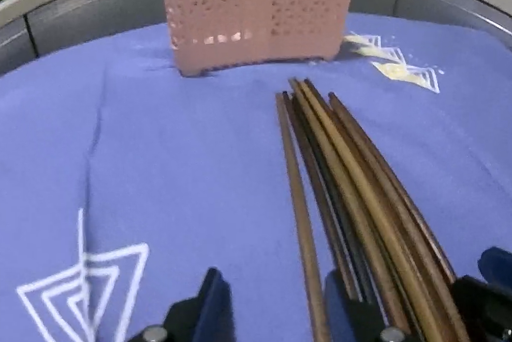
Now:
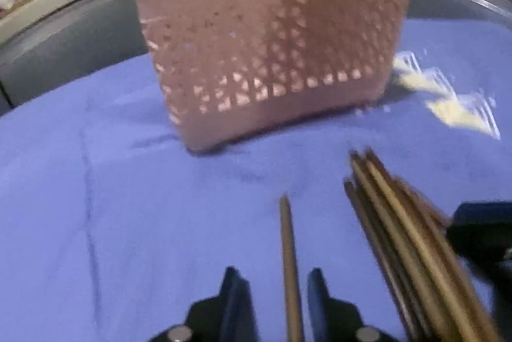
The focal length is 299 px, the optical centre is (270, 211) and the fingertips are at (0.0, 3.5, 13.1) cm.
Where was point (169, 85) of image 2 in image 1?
[174, 22]
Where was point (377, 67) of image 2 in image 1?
[328, 29]
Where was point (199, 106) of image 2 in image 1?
[193, 39]
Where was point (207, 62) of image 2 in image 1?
[202, 11]
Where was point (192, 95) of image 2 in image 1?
[190, 31]
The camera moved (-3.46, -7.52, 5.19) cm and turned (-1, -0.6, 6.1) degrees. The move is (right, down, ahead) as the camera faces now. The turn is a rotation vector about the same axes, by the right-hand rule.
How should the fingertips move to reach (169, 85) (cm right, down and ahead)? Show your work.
Same point in image 1: (174, 22)
Lens distortion: too large to triangulate
Depth by eye ≈ 12.7 cm
Right of the camera ≈ -4.8 cm
Down from the camera ≈ -6.0 cm
Offset = (right, down, depth) - fingertips = (-4.8, -6.0, 12.7) - (0.0, 3.5, 13.1) = (-4.8, -9.5, -0.4) cm
Between the fingers? no
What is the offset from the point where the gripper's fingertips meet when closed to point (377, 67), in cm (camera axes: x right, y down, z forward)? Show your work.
Same point in image 1: (328, 29)
Lens distortion: too large to triangulate
Depth by eye ≈ 16.6 cm
Right of the camera ≈ 6.8 cm
Down from the camera ≈ -9.2 cm
Offset = (right, down, depth) - fingertips = (6.8, -9.2, 16.6) - (0.0, 3.5, 13.1) = (6.8, -12.7, 3.5) cm
Between the fingers? no
